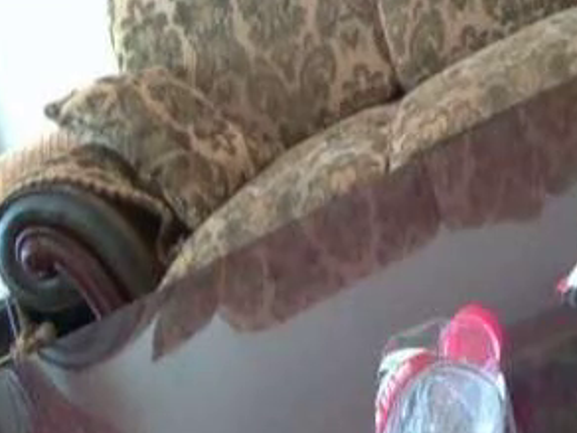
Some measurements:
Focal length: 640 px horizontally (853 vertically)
Can you tell how far pixel (362, 317) is from the camera?
51 cm
Tell me: pixel (408, 84) or pixel (52, 20), which is nearer the camera?
pixel (408, 84)
is pixel (0, 422) nearer to camera compared to pixel (342, 48)
Answer yes or no.
yes
Which is the far one, pixel (469, 38) or pixel (463, 194)?
pixel (469, 38)
How far from pixel (362, 317) is pixel (0, 422)?
48 cm
For the log: distance between pixel (52, 20) and pixel (342, 48)?
105 cm
